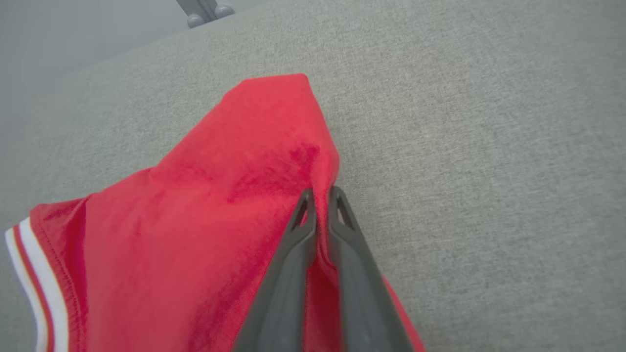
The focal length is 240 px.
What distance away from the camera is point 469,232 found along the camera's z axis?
0.129 metres

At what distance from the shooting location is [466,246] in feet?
0.417

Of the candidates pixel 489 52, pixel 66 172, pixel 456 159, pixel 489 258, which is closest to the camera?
pixel 489 258

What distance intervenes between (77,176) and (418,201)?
266 mm

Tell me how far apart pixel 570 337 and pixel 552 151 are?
97 millimetres

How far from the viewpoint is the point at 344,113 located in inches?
6.73

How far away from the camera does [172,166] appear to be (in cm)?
15.3

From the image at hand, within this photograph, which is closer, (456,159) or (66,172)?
(456,159)

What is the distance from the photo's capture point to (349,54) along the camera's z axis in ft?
0.631

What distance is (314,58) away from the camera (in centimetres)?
19.8

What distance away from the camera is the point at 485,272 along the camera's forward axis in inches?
4.78

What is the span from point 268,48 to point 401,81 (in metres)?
0.120

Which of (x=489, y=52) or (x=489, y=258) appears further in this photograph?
(x=489, y=52)

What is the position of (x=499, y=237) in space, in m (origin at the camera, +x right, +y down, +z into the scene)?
(0.099, 0.033, 0.126)

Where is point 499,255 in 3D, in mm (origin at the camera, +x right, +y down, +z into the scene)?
(97, 42, 123)

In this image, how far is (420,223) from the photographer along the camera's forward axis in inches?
5.33

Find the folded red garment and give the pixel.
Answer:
[195,219]

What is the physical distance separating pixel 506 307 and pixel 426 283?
0.126 ft
